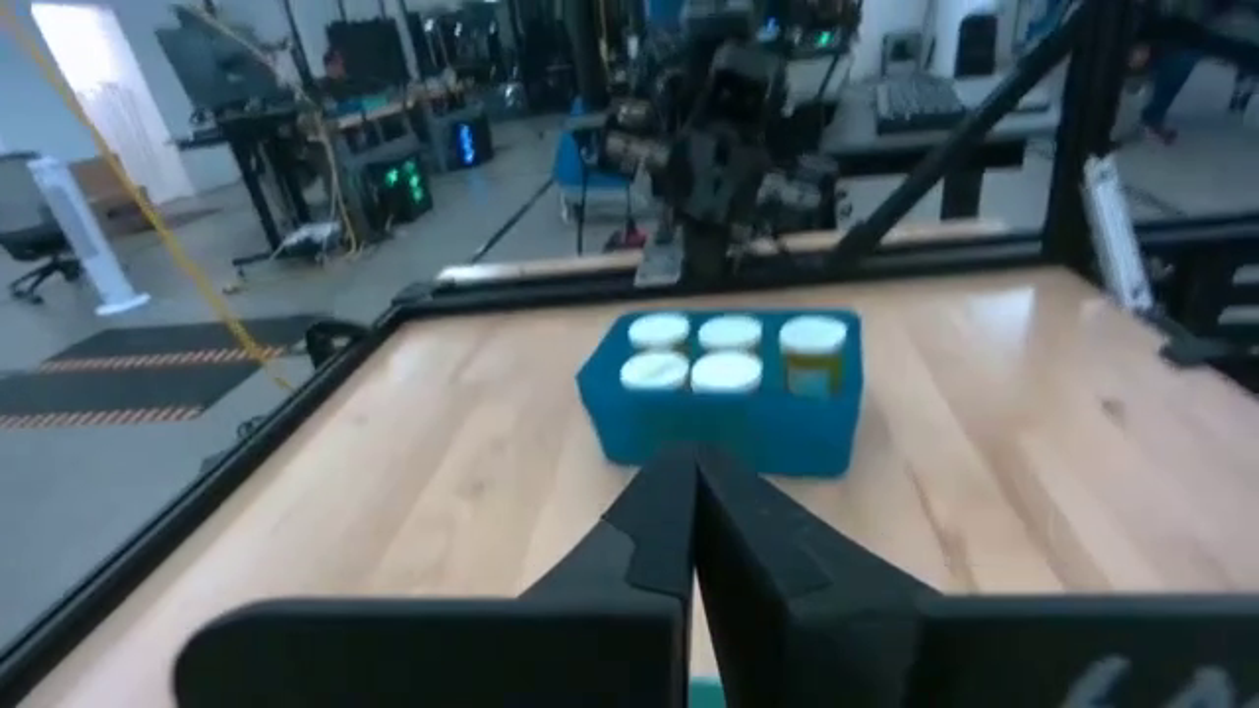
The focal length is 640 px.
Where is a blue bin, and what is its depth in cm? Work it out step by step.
Location: (783, 431)
Opposite edges: (581, 393), (860, 393)
Size in pixels = 860 − 581 = 279 px
Actual size ≈ 17.2 cm
Depth = focal length × actual size ÷ size in pixels = 640 × 17.2 ÷ 279 = 39.5 cm
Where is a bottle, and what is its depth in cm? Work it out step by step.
Location: (811, 335)
Opposite edges: (781, 355), (840, 355)
Size in pixels = 840 − 781 = 59 px
Actual size ≈ 3.8 cm
Depth = focal length × actual size ÷ size in pixels = 640 × 3.8 ÷ 59 = 41.2 cm
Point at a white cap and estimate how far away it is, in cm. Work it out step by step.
Location: (722, 372)
Opposite edges: (691, 372), (762, 372)
Size in pixels = 762 − 691 = 71 px
Actual size ≈ 4.5 cm
Depth = focal length × actual size ÷ size in pixels = 640 × 4.5 ÷ 71 = 40.6 cm
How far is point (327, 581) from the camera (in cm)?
38.2
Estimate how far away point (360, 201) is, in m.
4.369
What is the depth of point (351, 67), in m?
4.564
